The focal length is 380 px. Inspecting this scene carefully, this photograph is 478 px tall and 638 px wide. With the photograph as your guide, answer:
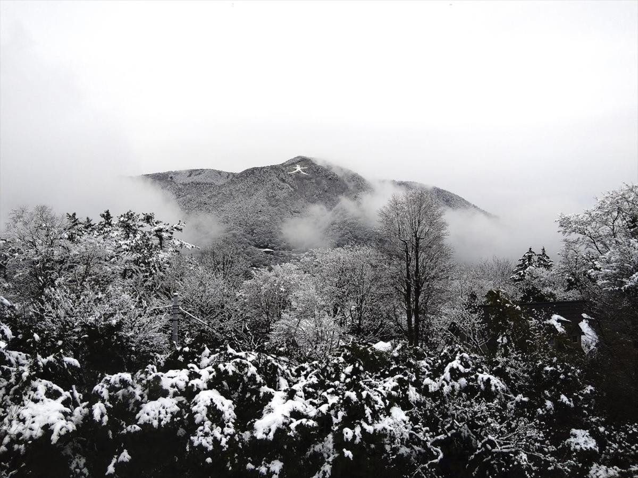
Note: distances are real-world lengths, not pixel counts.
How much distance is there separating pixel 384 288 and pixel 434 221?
491 centimetres

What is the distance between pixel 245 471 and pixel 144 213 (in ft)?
78.7

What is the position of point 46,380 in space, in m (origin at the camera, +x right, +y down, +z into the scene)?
(-3.51, 1.83, 4.92)

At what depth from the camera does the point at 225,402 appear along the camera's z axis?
5.21 metres

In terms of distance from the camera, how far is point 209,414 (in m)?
5.06

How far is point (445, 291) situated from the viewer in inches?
846

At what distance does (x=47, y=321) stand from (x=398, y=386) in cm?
1156

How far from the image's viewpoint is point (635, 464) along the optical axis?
687 cm

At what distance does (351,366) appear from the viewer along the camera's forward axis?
19.1 ft

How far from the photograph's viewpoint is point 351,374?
5.75m

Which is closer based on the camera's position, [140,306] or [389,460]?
[389,460]

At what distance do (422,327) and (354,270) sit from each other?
6924 millimetres

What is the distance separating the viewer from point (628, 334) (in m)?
11.2

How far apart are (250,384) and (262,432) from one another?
3.15 feet

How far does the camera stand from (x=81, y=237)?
21562mm

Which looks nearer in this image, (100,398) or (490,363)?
(100,398)

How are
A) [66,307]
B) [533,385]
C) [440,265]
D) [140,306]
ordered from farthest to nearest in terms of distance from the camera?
1. [440,265]
2. [140,306]
3. [66,307]
4. [533,385]

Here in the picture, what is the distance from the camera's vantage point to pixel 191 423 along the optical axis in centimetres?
498

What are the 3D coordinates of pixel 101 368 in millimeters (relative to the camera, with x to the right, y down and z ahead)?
(-3432, 2046, 6031)

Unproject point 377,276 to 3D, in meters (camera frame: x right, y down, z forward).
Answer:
(3.78, 2.44, 24.81)

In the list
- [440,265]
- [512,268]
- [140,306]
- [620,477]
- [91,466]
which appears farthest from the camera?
[512,268]

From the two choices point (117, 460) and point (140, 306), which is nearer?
point (117, 460)

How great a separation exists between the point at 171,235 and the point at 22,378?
2186cm
